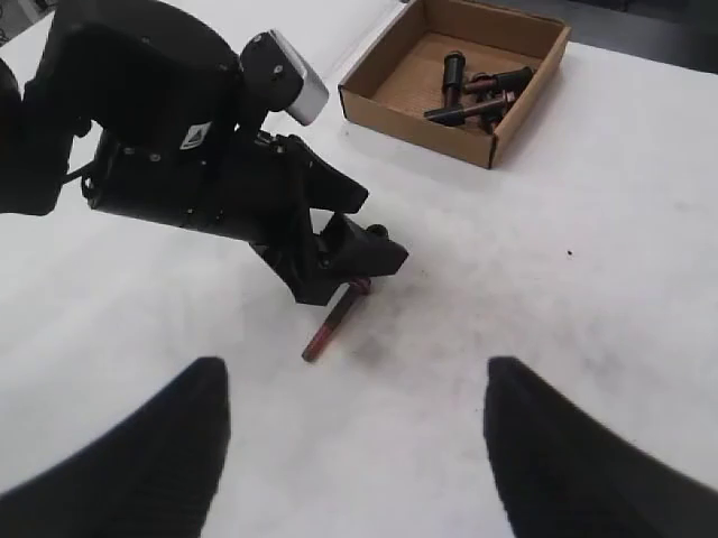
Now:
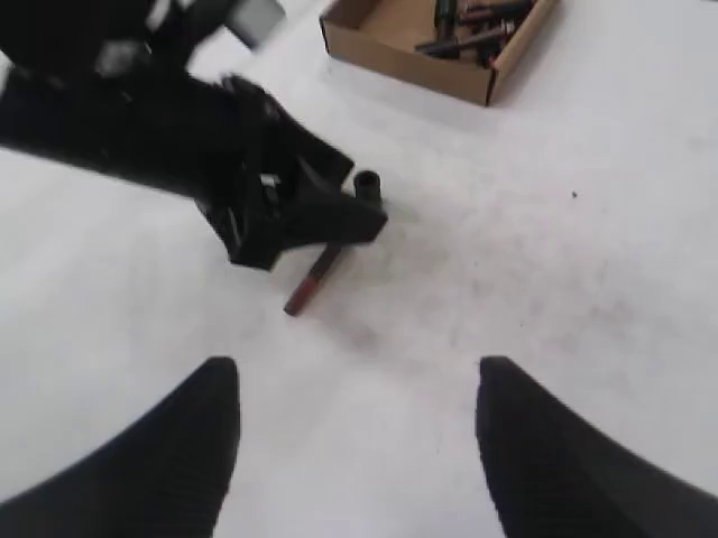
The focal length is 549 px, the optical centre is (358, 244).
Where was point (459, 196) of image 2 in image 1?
[463, 252]
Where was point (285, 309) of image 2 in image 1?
[303, 356]
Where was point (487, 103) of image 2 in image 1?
[489, 166]
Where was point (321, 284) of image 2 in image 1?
[336, 331]
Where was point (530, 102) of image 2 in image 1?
[528, 165]
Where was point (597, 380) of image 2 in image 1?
hidden
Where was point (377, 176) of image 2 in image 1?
[386, 230]
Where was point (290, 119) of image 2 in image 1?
moved
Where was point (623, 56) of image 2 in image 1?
[614, 124]
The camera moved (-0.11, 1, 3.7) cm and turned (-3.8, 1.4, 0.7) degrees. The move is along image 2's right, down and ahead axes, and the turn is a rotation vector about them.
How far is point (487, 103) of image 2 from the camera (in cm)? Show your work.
Match in image 1: (489, 166)
Lens distortion: small
With the camera's turn undone = (489, 166) rotated by (3.8, -1.4, -0.7) degrees = (475, 127)
Shift in y = 127 - 103 = 24 px
Pixels from centre = 127 - 244 = -117 px
Depth = (focal length * move down - pixels from centre * move ahead) / shift = (549 * 1 - (-117) * 3.7) / 24 = (549 - (-432.9)) / 24 = 981.9 / 24 = 40.9 cm
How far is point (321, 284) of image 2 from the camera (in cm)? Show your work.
Match in image 1: (336, 331)
Lens distortion: small
With the camera's turn undone = (336, 331) rotated by (3.8, -1.4, -0.7) degrees = (324, 294)
Shift in y = 294 - 284 = 10 px
Pixels from centre = 294 - 244 = 50 px
Depth = (focal length * move down - pixels from centre * move ahead) / shift = (549 * 1 - 50 * 3.7) / 10 = (549 - 185) / 10 = 364 / 10 = 36.4 cm
